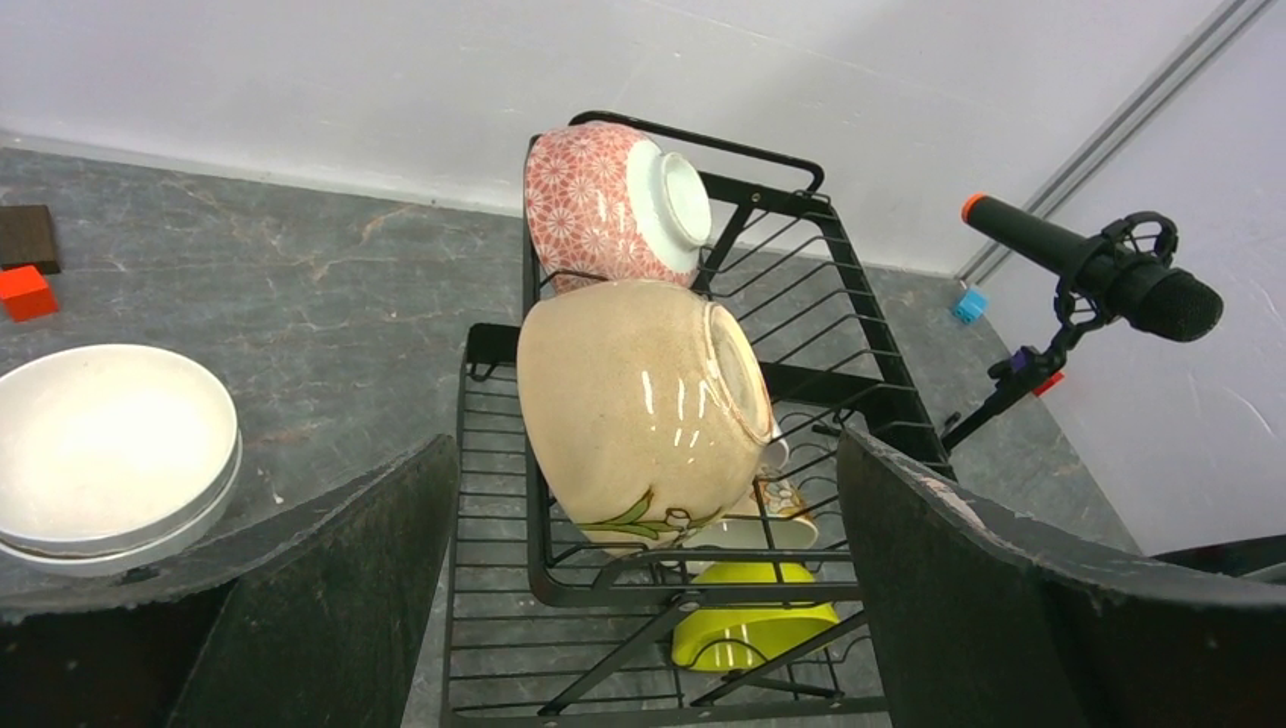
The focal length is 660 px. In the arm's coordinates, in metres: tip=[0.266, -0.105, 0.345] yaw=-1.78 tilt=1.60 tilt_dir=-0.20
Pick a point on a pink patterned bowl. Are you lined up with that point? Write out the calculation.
Pink patterned bowl: at (613, 193)
Spot straight below the gripper: below the picture
Error right in the picture ≈ 0.005 m
Error up in the picture ≈ 0.176 m
Picture right, in the arm's axes = (cos(yaw), sin(yaw)) = (cos(-1.78), sin(-1.78)) = (-0.208, -0.978)
Picture up, in the arm's axes = (-sin(yaw), cos(yaw)) = (0.978, -0.208)
Move = error right × picture right + error up × picture up = 0.005 × (-0.208, -0.978) + 0.176 × (0.978, -0.208) = (0.171, -0.041) m
Goal = tip + move = (0.266, -0.105) + (0.171, -0.041) = (0.437, -0.146) m
Distance to move = √(0.171² + (-0.041)²) = 0.176 m
Lined up (within 0.02 m)? 0.176 ≥ 0.02, so no
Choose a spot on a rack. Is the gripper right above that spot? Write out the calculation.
Rack: at (520, 621)
Spot straight below the gripper: below the picture
Error right in the picture ≈ 0.032 m
Error up in the picture ≈ 0.080 m
Picture right, in the arm's axes = (cos(yaw), sin(yaw)) = (cos(-1.78), sin(-1.78)) = (-0.208, -0.978)
Picture up, in the arm's axes = (-sin(yaw), cos(yaw)) = (0.978, -0.208)
Move = error right × picture right + error up × picture up = 0.032 × (-0.208, -0.978) + 0.080 × (0.978, -0.208) = (0.072, -0.048) m
Goal = tip + move = (0.266, -0.105) + (0.072, -0.048) = (0.338, -0.153) m
Distance to move = √(0.072² + (-0.048)²) = 0.087 m
Lined up (within 0.02 m)? 0.087 ≥ 0.02, so no
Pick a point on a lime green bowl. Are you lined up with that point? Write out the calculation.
Lime green bowl: at (716, 633)
Spot straight below the gripper: below the picture
Error right in the picture ≈ 0.164 m
Error up in the picture ≈ 0.076 m
Picture right, in the arm's axes = (cos(yaw), sin(yaw)) = (cos(-1.78), sin(-1.78)) = (-0.208, -0.978)
Picture up, in the arm's axes = (-sin(yaw), cos(yaw)) = (0.978, -0.208)
Move = error right × picture right + error up × picture up = 0.164 × (-0.208, -0.978) + 0.076 × (0.978, -0.208) = (0.040, -0.176) m
Goal = tip + move = (0.266, -0.105) + (0.040, -0.176) = (0.306, -0.281) m
Distance to move = √(0.040² + (-0.176)²) = 0.180 m
Lined up (within 0.02 m)? 0.180 ≥ 0.02, so no
